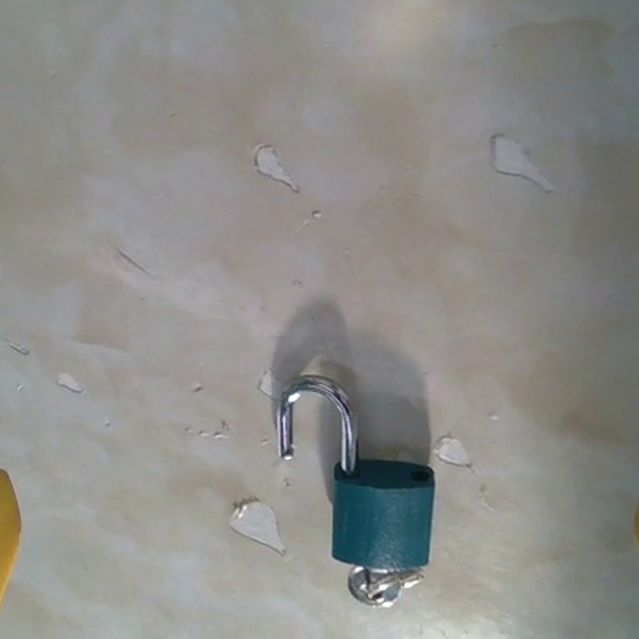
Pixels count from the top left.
**Is the small blue padlock left or right of the robot hand?**
right

**What's the forward offset of the small blue padlock from the fingertips along the tool axis? No need to be exact.**
38 mm

